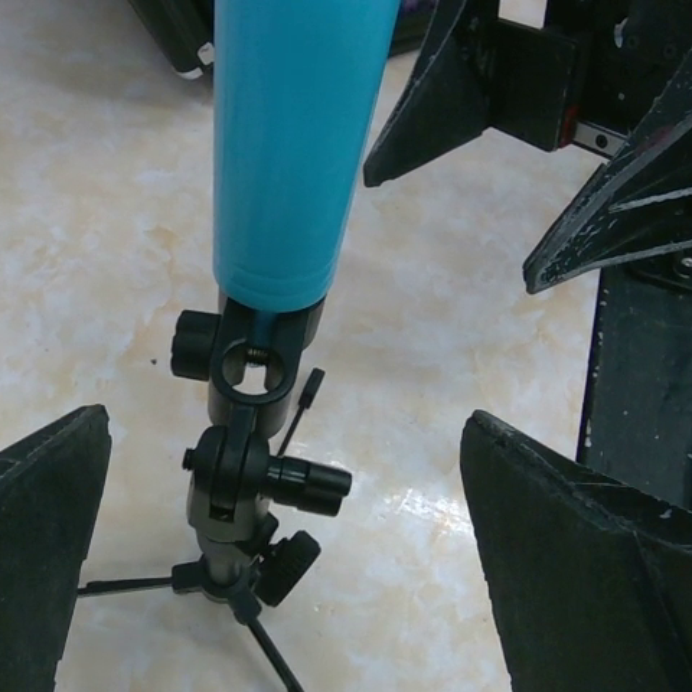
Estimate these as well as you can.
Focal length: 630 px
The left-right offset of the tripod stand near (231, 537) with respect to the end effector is 12 mm left.
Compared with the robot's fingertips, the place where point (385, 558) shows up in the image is lower.
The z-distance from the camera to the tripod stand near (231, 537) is 158 mm.
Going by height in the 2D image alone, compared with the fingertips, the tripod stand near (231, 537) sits lower.
